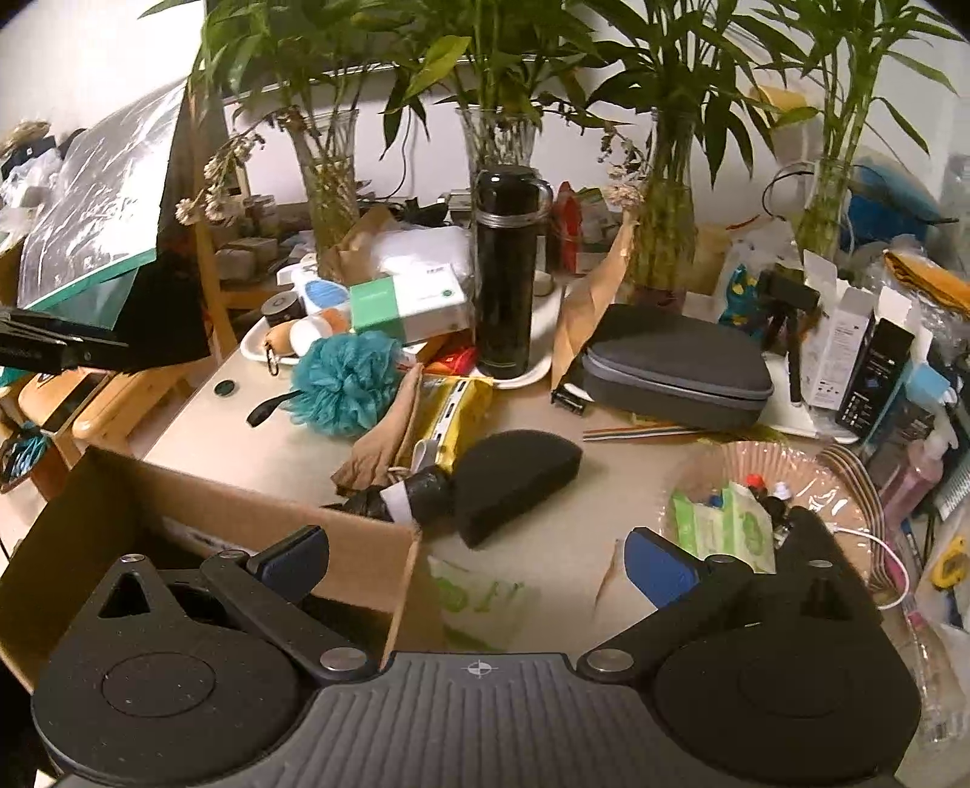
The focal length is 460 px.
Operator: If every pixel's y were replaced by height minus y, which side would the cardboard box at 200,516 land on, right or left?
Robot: Left.
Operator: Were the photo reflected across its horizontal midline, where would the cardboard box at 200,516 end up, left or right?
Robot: Left.
